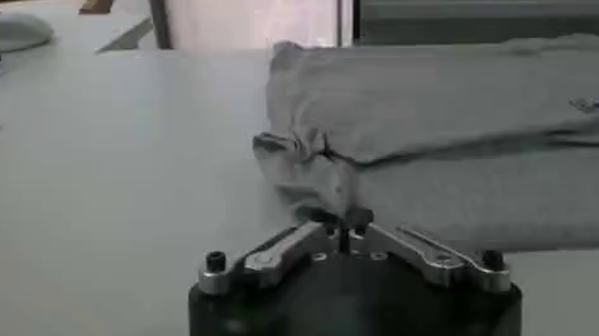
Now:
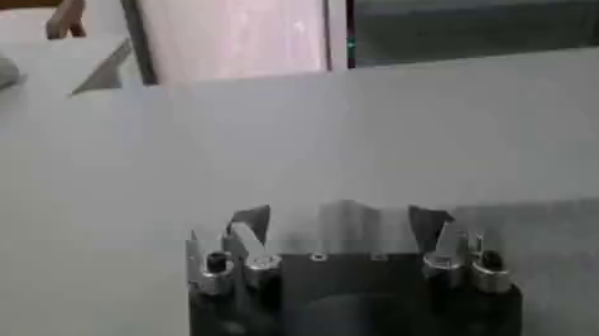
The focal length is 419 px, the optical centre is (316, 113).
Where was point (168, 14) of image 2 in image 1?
[191, 13]
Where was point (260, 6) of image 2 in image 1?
[278, 11]
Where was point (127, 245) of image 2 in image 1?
[131, 148]
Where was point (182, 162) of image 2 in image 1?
[185, 100]
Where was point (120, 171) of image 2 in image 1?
[132, 103]
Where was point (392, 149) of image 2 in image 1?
[365, 100]
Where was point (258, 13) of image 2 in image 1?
[276, 17]
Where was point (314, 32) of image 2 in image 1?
[328, 38]
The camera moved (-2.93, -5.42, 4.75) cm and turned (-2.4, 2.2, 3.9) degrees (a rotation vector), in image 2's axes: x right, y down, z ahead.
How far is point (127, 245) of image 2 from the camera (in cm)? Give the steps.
Same point in image 1: (131, 148)
Lens distortion: small
Corrected for the turn = (131, 148) rotated by (2.4, -2.2, -3.9) degrees = (114, 144)
Disparity in y = 144 - 245 = -101 px
Pixels from centre = 144 - 113 = 31 px
Depth = (focal length · move down - pixels from centre · move ahead) / disparity = (419 · (-5.42) - 31 · 4.75) / (-101) = (-2270.98 - 147.25) / (-101) = -2418.23 / (-101) = 23.9 cm
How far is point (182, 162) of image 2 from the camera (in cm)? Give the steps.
Same point in image 1: (185, 100)
Lens distortion: small
Corrected for the turn = (185, 100) rotated by (2.4, -2.2, -3.9) degrees = (166, 92)
Disparity in y = 92 - 162 = -70 px
Pixels from centre = 92 - 113 = -21 px
Depth = (focal length · move down - pixels from centre · move ahead) / disparity = (419 · (-5.42) - (-21) · 4.75) / (-70) = (-2270.98 - (-99.75)) / (-70) = -2171.23 / (-70) = 31.0 cm
